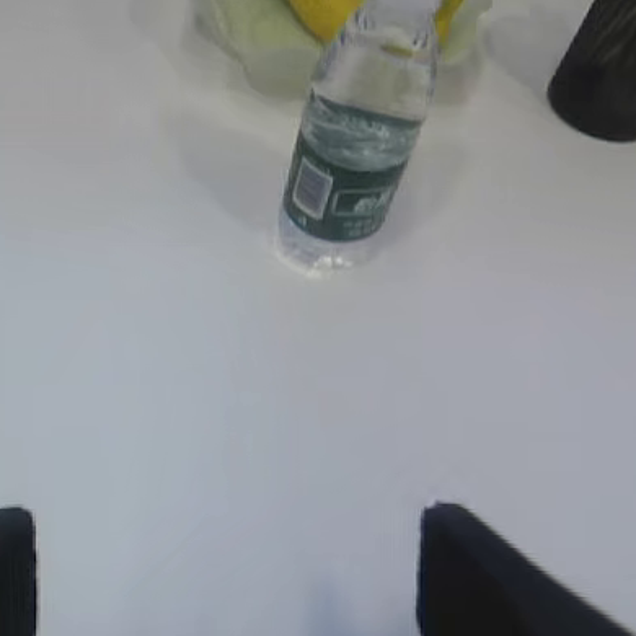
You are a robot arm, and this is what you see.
gripper tip distance to the bottle at (367, 105): 0.301 metres
